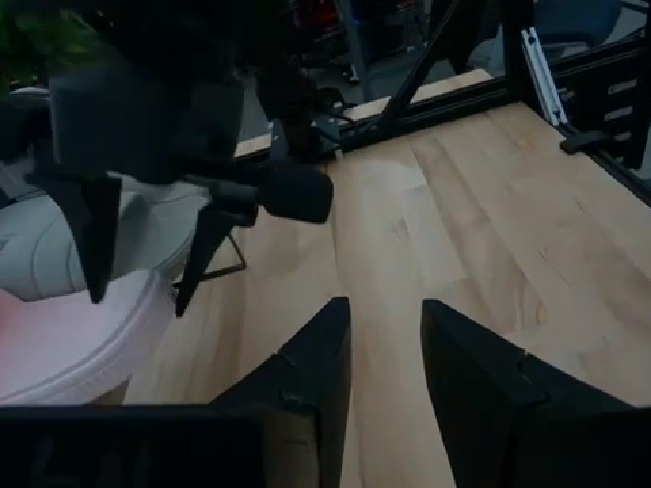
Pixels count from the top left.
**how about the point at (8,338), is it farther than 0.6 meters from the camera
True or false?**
False.

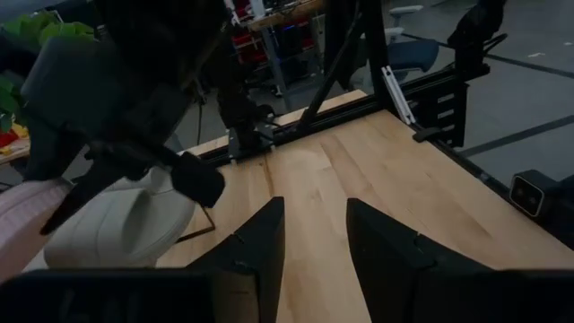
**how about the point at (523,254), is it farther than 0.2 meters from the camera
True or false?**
True.

